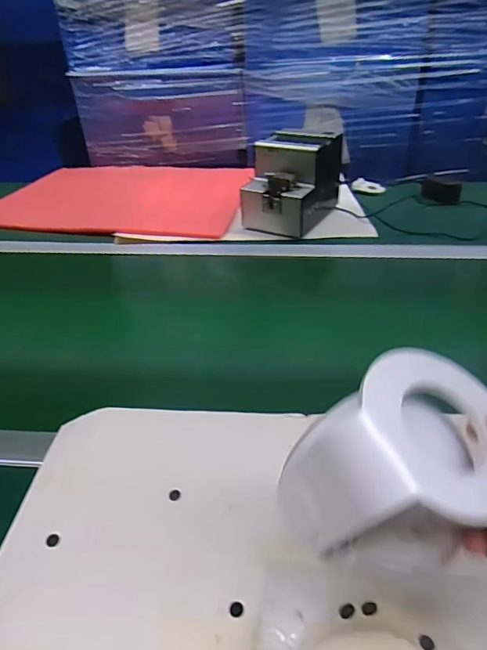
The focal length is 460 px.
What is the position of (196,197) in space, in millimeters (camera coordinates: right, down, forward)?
(-107, -292, 1048)

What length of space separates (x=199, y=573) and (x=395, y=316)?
109.6 centimetres

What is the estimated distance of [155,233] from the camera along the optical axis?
87.9cm

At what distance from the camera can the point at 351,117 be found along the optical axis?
1.098m

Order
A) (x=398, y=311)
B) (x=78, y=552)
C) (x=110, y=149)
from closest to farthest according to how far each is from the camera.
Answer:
1. (x=78, y=552)
2. (x=110, y=149)
3. (x=398, y=311)

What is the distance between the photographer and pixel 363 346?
1.380 metres

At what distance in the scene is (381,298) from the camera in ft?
4.361

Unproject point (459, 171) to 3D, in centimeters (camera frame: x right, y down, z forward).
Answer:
(55.8, -39.6, 118.1)

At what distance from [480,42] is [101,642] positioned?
1.244 m

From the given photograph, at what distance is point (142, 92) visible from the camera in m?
1.096

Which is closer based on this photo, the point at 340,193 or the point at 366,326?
the point at 340,193

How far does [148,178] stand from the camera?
1.068 metres

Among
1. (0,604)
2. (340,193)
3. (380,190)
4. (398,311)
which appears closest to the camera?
(0,604)

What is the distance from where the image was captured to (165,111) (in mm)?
1121

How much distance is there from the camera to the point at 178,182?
1.056 metres

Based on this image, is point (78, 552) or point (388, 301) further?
point (388, 301)

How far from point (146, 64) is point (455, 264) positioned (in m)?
0.892

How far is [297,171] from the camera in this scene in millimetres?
813

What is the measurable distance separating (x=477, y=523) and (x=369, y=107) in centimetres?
108.3

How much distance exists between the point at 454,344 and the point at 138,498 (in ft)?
3.363

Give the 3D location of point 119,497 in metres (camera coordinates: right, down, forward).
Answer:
(-0.109, 0.152, 0.402)

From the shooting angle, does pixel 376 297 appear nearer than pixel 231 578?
No

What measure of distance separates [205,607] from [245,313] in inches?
44.50
